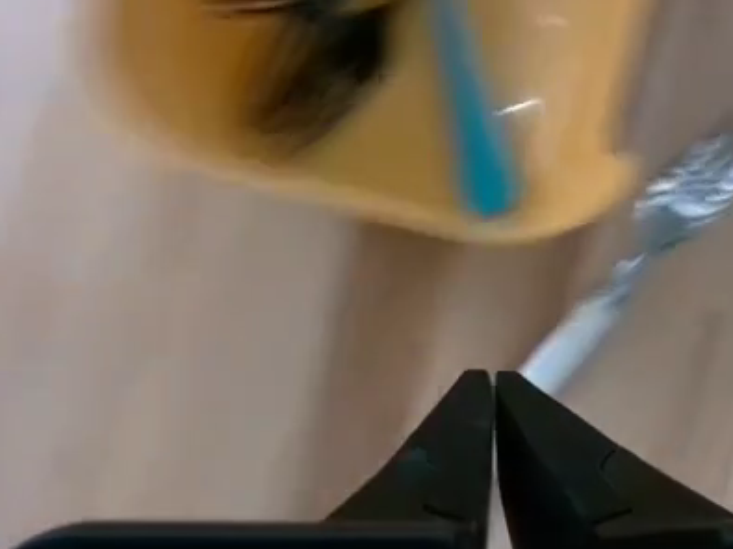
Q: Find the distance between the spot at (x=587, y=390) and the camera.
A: around 222 mm
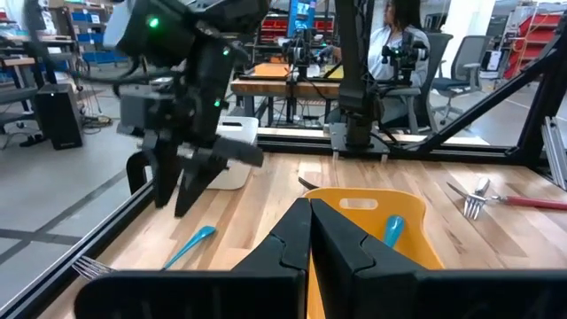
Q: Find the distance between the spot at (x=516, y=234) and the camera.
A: around 406 mm
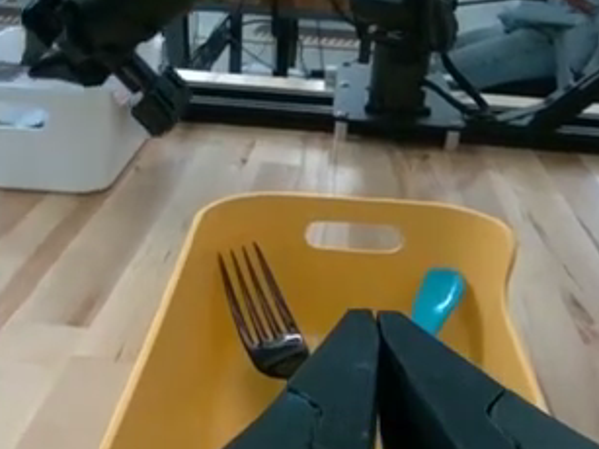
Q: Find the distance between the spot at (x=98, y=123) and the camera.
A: around 454 mm
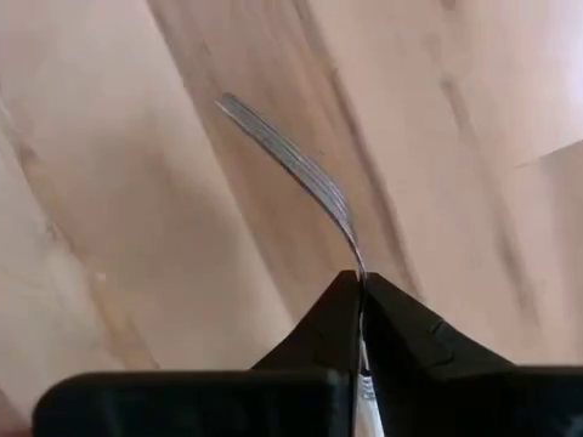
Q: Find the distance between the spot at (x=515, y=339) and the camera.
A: around 141 mm
